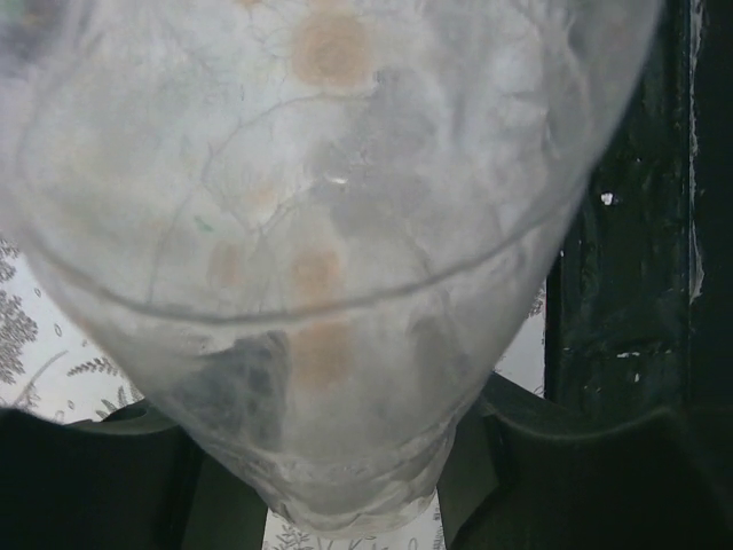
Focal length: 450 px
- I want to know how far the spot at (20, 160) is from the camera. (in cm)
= 22.2
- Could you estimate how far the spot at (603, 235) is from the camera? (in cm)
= 22.1
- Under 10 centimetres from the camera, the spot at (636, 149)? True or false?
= false
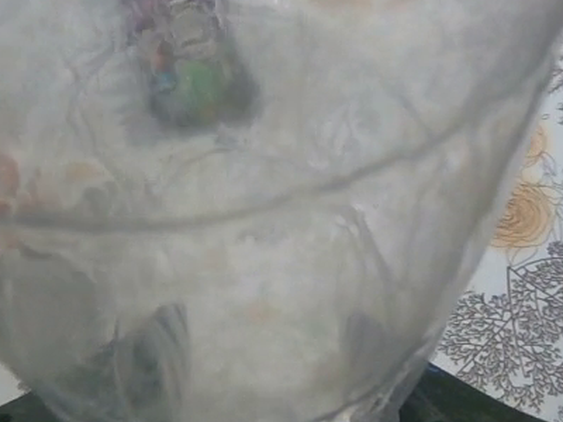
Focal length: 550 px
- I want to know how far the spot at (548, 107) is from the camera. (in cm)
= 28.8
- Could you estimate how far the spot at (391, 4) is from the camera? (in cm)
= 27.6
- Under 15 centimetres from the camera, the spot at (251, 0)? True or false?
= false
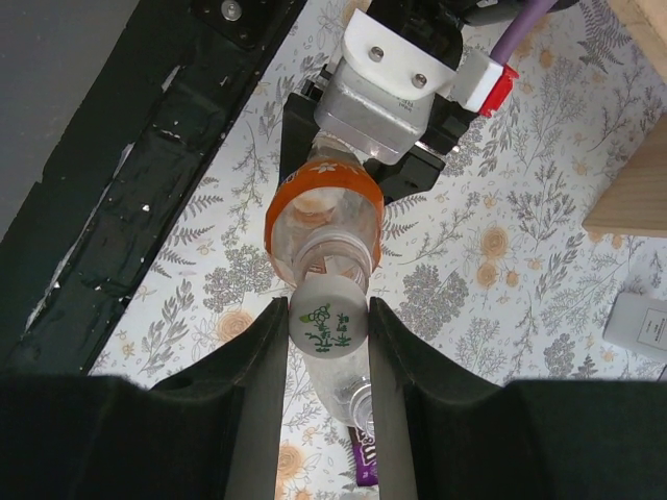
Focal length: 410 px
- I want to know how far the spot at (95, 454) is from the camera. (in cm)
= 3.1
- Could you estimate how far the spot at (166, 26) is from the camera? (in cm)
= 39.0
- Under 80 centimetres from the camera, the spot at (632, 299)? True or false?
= true
